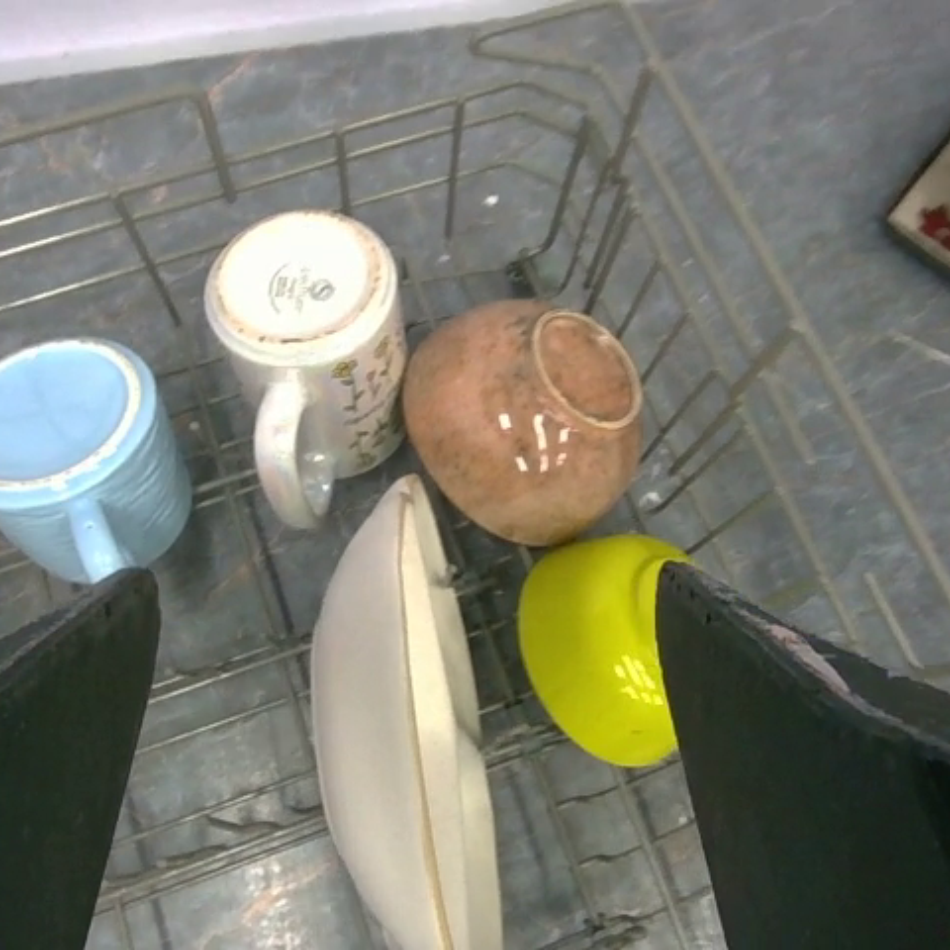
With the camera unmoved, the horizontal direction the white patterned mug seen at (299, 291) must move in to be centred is right.
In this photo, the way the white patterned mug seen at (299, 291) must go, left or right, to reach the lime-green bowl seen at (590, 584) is right.
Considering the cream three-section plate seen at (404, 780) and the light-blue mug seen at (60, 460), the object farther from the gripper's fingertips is the light-blue mug.
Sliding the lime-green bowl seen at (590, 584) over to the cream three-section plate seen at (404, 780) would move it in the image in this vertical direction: down.
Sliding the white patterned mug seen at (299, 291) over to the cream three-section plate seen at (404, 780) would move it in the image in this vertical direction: down.
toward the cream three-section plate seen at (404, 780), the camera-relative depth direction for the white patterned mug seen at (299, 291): closer
